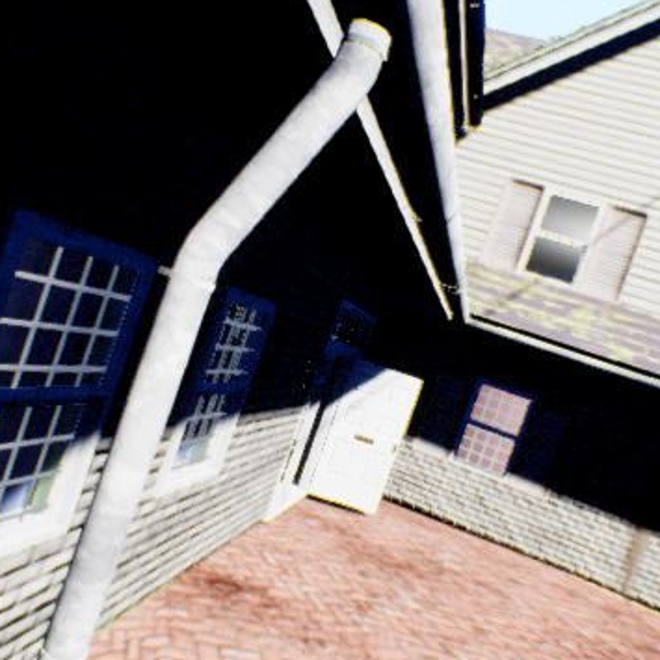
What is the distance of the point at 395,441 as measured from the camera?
9.21 meters

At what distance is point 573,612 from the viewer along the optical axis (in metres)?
7.93

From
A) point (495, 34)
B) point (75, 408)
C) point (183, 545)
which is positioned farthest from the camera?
point (495, 34)

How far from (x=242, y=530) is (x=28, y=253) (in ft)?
15.4

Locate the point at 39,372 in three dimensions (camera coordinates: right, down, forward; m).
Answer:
(-1.52, 0.23, 3.13)

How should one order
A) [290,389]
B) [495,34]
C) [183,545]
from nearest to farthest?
[183,545] → [290,389] → [495,34]

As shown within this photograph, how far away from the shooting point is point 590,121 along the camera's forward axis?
10.3 m

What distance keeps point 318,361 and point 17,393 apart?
4924 millimetres

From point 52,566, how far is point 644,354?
8.52m

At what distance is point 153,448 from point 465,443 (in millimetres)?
13490

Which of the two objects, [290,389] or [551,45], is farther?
[551,45]

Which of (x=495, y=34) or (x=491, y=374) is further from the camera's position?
(x=495, y=34)

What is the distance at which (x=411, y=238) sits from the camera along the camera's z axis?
154 inches

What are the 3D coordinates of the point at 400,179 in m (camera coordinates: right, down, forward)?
(0.32, -0.67, 2.68)

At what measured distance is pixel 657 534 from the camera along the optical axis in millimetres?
9573

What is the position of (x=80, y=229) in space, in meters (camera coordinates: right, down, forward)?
(-1.08, -0.43, 2.61)

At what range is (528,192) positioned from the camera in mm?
10467

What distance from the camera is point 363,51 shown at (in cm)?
142

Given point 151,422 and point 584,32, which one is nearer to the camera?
point 151,422

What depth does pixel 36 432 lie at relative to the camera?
3.29 meters

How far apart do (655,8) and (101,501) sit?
11.7 metres

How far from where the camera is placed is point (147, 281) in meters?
3.22

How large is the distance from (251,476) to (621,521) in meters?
6.79
